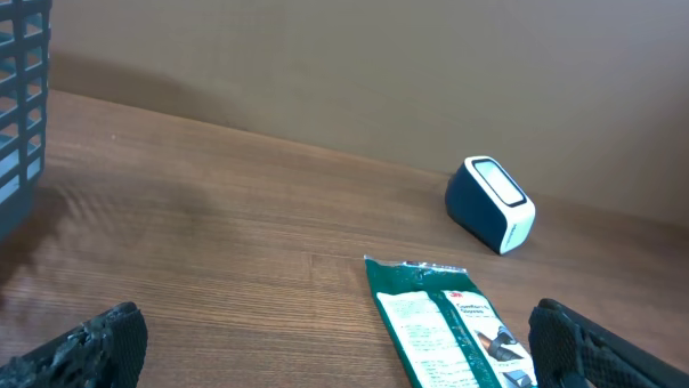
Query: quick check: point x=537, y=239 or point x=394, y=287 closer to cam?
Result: point x=394, y=287
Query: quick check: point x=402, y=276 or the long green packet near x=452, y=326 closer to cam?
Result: long green packet near x=452, y=326
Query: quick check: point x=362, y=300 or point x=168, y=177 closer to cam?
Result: point x=362, y=300
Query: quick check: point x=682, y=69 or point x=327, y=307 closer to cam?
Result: point x=327, y=307
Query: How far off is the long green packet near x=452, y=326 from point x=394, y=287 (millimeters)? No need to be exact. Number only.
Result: 65
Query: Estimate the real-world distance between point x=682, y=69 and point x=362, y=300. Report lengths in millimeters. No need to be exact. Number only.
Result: 723
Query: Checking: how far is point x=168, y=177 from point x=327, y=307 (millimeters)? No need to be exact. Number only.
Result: 247
